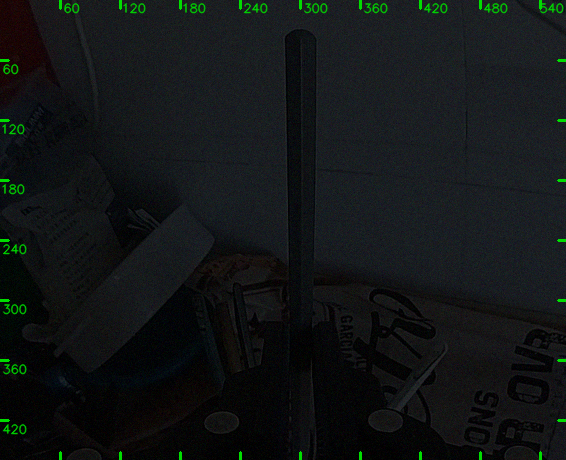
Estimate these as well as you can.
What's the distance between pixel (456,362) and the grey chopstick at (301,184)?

13.5 in

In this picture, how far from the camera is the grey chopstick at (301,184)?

4.0 in

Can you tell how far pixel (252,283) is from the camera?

17.3 in

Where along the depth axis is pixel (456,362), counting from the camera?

14.8 in

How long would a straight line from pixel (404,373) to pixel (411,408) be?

1.5 in

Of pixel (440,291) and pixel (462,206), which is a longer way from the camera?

pixel (440,291)

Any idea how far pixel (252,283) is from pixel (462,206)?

8.7 in

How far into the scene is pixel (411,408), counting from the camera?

13.9 in

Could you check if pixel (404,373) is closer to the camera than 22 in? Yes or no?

yes

